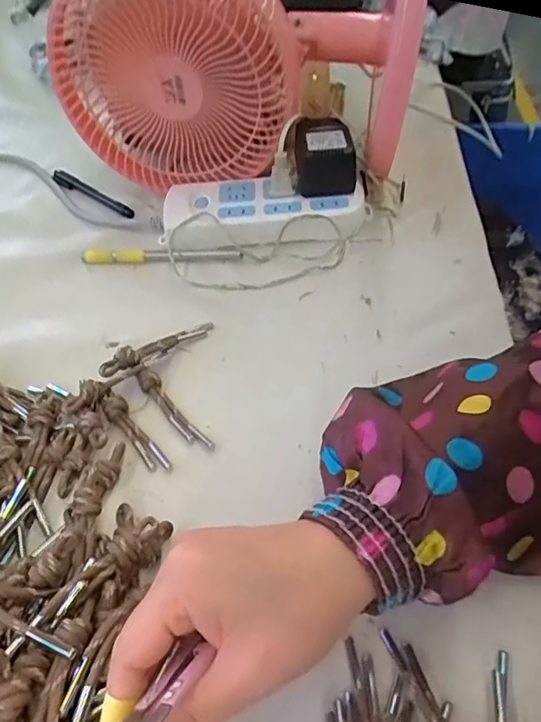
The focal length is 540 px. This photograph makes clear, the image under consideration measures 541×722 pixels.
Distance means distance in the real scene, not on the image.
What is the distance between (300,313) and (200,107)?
219mm

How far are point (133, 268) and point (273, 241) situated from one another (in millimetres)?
132

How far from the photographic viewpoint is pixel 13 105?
76.1cm

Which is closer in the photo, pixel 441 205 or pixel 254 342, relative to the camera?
pixel 254 342

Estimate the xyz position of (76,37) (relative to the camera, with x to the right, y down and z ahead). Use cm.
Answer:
(-17.0, -28.3, 47.3)

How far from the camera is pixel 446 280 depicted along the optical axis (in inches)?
17.57

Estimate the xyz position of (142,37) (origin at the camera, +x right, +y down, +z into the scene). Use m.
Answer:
(-0.108, -0.273, 0.458)

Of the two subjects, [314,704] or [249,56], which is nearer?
[314,704]

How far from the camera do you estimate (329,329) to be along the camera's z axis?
0.430 meters

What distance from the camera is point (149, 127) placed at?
1.727 ft

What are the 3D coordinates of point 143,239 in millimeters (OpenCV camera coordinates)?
(-125, -120, 533)

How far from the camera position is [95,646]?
0.257m

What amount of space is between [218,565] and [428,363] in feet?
0.806

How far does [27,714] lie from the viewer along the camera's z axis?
237 millimetres

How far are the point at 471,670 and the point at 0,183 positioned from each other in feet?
2.087

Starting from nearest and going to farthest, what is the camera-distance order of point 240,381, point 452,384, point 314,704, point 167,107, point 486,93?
point 314,704
point 452,384
point 240,381
point 167,107
point 486,93

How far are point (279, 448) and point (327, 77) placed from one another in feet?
1.570

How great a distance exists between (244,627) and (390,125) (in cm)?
68.8

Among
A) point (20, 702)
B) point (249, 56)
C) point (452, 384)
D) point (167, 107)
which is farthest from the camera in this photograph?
point (167, 107)

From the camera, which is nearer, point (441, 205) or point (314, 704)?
point (314, 704)

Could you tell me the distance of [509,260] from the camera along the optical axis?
1.189 m

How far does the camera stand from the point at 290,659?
20.6 cm

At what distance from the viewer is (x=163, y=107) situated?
0.505 meters
